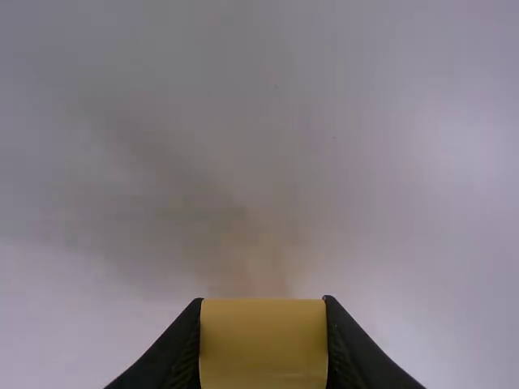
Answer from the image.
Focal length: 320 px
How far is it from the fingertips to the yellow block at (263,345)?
About 1.5 centimetres
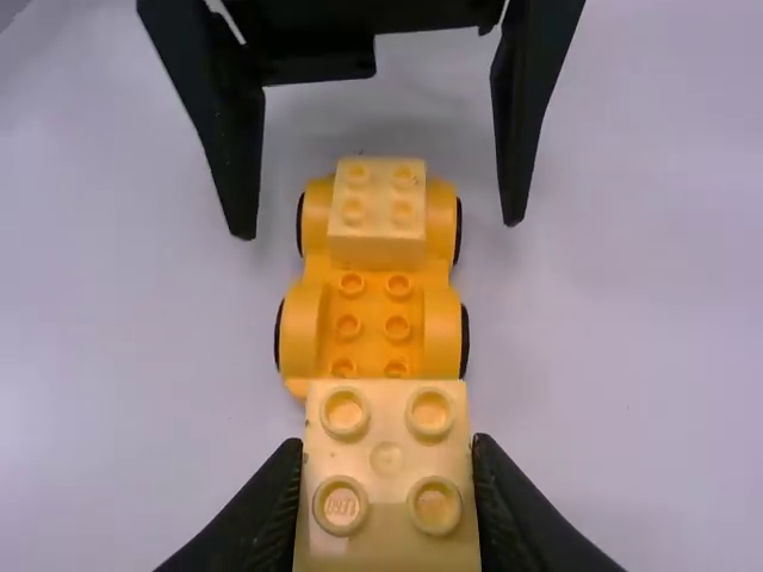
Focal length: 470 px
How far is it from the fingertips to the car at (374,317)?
About 6.4 centimetres
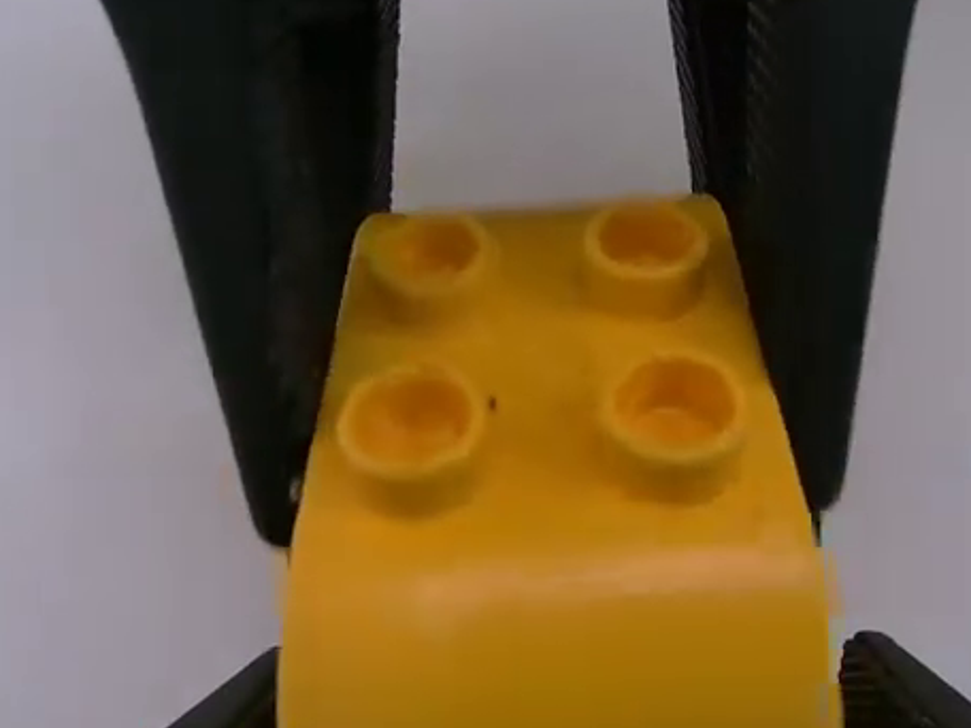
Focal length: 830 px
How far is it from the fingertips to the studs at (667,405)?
About 5.1 centimetres
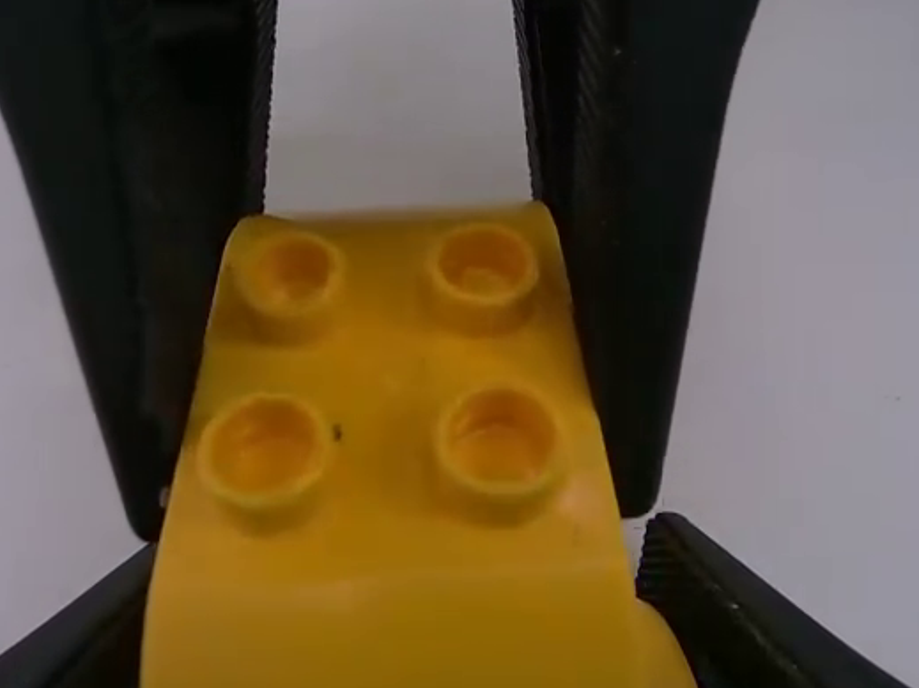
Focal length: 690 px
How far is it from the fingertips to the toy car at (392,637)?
About 5.0 centimetres
